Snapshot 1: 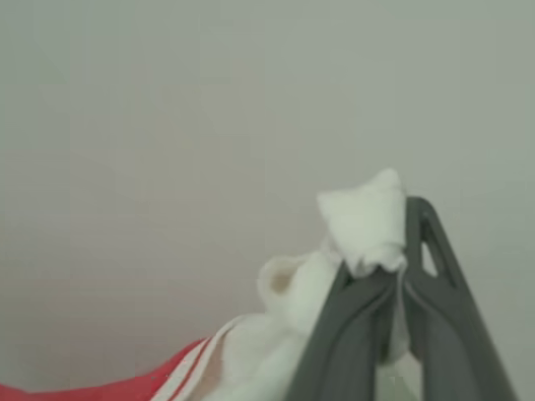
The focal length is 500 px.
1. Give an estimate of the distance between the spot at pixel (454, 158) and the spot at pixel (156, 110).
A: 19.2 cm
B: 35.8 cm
A
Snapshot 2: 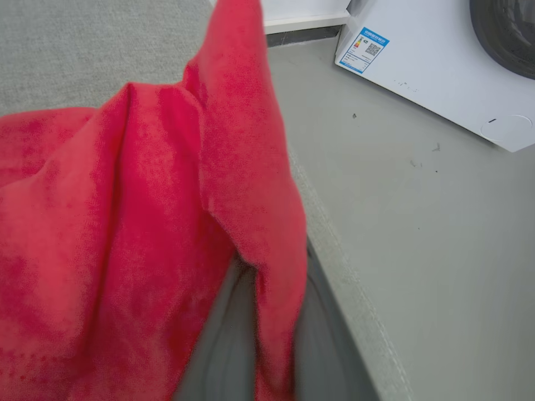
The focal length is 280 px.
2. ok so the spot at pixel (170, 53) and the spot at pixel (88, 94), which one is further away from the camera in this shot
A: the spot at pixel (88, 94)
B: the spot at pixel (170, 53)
B
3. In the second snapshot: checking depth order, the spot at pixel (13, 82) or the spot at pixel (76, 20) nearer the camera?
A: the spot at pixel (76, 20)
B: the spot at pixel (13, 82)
B
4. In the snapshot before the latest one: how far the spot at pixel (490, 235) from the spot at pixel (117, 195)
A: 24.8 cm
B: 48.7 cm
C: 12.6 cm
A
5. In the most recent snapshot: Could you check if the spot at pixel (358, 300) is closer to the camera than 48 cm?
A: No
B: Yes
B
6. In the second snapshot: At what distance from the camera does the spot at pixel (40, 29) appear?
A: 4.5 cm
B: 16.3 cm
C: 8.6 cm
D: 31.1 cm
B
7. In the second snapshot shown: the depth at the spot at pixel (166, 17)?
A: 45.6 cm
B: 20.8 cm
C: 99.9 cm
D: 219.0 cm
B
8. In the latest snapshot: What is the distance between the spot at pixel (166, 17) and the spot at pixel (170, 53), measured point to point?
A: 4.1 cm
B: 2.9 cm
A
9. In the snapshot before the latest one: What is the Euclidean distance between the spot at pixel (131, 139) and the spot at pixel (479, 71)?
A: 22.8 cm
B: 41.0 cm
A
